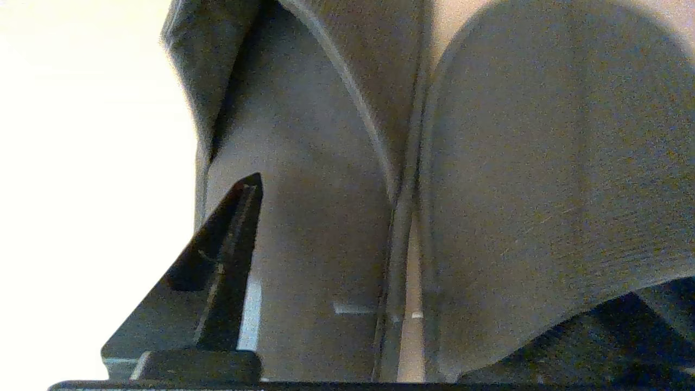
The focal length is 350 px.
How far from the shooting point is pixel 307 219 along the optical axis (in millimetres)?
135

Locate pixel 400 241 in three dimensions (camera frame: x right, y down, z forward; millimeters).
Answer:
(19, 17, 130)

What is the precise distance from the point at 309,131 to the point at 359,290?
65mm

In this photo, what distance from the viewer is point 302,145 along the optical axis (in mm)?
140

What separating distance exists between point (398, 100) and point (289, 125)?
0.146 feet

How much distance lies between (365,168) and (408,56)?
47mm

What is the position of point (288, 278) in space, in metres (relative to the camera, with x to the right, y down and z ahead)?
(-0.023, 0.030, 0.131)

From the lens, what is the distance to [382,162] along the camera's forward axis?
0.13m

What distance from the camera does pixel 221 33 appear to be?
0.14 m

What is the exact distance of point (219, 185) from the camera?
140 millimetres

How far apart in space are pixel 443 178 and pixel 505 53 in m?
0.05

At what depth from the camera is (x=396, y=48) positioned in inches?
5.35

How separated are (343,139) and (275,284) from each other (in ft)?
0.20

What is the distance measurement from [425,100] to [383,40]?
0.092ft

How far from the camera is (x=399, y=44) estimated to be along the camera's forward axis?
13.7 centimetres

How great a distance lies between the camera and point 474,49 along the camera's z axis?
0.456 feet

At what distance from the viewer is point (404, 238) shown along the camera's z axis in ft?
0.43

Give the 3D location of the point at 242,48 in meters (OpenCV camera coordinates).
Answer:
(-0.045, -0.063, 0.148)
